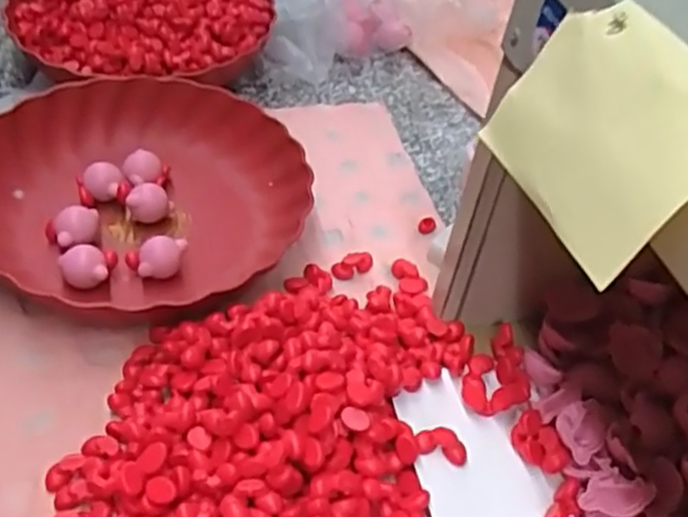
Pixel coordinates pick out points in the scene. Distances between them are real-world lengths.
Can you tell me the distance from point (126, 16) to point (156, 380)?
0.370 meters

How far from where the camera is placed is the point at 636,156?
0.248m

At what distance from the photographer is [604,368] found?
46.6 cm

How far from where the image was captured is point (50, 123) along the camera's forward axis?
0.596 metres

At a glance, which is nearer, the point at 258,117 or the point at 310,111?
the point at 258,117

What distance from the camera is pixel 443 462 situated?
1.411ft

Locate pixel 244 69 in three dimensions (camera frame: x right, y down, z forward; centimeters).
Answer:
(-9.5, -18.1, 70.7)

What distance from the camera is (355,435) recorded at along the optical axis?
414 mm

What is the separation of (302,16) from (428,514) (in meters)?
0.507

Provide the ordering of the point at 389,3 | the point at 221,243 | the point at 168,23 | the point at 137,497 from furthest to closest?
the point at 389,3
the point at 168,23
the point at 221,243
the point at 137,497

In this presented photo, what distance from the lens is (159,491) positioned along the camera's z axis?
15.11 inches

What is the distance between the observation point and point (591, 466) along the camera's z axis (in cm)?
41.7

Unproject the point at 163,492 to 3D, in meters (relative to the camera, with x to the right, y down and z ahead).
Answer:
(-0.095, 0.123, 0.384)

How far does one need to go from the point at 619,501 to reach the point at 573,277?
5.55 inches

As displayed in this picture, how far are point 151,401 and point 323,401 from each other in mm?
109

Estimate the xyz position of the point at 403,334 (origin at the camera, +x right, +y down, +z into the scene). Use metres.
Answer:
(0.038, 0.049, 0.472)

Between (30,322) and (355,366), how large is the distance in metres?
0.221

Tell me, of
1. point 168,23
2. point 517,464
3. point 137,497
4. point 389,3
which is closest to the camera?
point 137,497

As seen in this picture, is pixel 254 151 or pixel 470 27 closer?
pixel 254 151

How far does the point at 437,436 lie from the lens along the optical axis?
0.426 m

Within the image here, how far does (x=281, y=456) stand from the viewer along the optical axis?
1.252ft

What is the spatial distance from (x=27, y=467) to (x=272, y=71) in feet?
1.452

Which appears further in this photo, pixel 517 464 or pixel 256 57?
pixel 256 57
